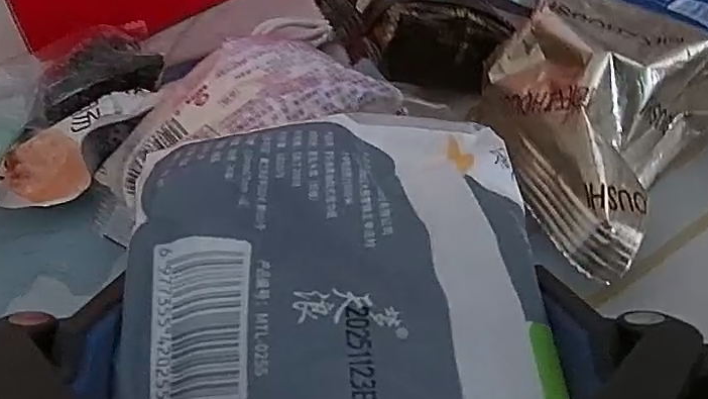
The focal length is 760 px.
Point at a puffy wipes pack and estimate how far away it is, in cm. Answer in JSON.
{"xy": [335, 316], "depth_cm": 11.8}
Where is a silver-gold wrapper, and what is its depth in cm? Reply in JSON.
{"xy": [604, 88], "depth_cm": 18.2}
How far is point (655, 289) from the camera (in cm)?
17.8
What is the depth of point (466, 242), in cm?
13.5
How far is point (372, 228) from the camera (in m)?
0.136
